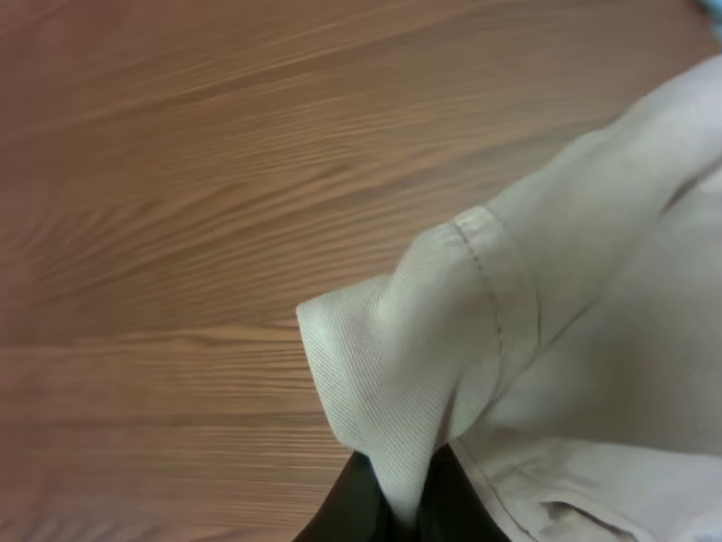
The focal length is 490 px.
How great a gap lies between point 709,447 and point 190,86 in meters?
0.49

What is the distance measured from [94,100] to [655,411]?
55.0 centimetres

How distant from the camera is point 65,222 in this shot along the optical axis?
1.618 feet

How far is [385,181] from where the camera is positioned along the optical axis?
377 mm

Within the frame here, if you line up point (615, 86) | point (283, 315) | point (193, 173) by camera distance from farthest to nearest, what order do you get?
point (193, 173) → point (283, 315) → point (615, 86)

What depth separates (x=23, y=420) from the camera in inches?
19.50

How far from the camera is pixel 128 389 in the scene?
452mm

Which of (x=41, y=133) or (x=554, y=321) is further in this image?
(x=41, y=133)

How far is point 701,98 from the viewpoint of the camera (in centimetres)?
29.1

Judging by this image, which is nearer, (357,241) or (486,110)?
(486,110)

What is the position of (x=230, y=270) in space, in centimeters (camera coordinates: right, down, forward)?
(-10.9, -0.1, 42.2)

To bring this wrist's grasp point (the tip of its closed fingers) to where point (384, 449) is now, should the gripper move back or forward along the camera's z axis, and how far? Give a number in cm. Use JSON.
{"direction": "back", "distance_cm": 1.8}

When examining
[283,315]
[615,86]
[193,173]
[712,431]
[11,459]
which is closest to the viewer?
[712,431]

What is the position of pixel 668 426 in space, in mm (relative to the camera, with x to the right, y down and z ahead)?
(197, 100, 296)

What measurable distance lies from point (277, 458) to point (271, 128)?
0.27m

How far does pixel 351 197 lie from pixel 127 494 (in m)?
0.33

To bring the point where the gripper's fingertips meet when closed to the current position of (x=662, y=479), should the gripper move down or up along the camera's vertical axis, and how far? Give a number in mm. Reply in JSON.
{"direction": "down", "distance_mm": 97}

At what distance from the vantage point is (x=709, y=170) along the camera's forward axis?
0.29 meters

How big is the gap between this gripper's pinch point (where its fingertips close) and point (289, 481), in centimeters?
32.9

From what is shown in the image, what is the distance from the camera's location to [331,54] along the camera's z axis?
0.40 meters

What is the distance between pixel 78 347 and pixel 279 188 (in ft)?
0.81

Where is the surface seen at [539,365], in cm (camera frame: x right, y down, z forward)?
(12.3, 6.5, 32.8)

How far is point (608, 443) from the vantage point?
30.8cm

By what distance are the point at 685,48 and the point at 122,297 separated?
0.49 metres

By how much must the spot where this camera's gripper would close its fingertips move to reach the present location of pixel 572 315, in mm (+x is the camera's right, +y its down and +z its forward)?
(135, -4, 224)

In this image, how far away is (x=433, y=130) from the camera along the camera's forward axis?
36.6 centimetres

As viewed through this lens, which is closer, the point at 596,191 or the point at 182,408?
the point at 596,191
